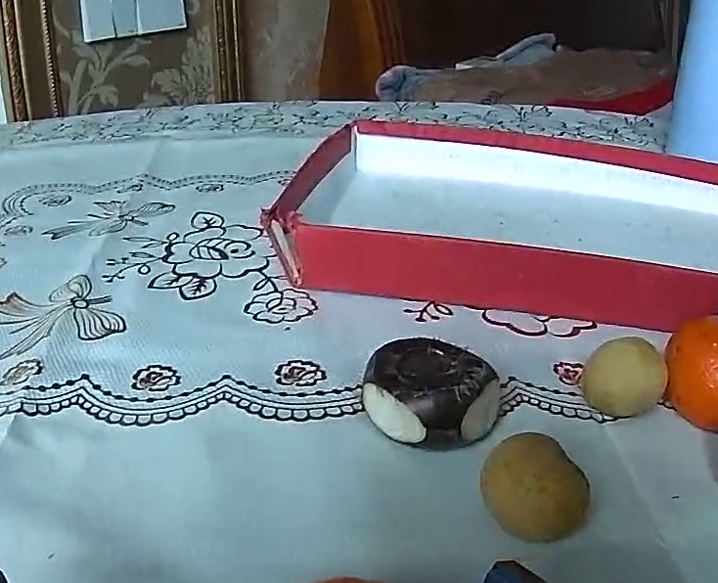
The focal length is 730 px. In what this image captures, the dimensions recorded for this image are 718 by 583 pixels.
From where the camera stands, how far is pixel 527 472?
189mm

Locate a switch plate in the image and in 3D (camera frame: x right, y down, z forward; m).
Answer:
[127,6], at (-0.316, -0.421, 0.966)

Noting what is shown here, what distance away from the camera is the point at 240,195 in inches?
17.70

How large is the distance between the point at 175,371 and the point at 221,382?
0.021 m

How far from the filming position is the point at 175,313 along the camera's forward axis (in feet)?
0.996

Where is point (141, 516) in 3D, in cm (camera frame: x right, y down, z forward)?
(-6.1, 6.3, 19.3)

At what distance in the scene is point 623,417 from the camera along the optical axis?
0.246 m

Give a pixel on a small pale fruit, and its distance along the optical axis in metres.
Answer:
(627, 378), 0.242 metres

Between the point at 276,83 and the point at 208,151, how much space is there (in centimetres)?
81.5

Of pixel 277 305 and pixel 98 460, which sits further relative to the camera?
pixel 277 305

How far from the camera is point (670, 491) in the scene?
213mm

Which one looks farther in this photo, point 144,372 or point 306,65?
point 306,65

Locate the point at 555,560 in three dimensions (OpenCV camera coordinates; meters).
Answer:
(0.055, 0.071, 0.185)

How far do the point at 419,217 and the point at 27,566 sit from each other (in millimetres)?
293

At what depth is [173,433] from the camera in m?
0.229

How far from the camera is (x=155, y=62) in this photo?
103.7 cm

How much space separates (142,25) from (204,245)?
76.2 centimetres

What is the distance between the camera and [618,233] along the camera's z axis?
16.03 inches

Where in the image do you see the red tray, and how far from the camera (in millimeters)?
[500,278], 306 millimeters

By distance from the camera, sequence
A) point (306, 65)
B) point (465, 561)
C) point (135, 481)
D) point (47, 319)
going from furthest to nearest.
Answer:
point (306, 65) → point (47, 319) → point (135, 481) → point (465, 561)
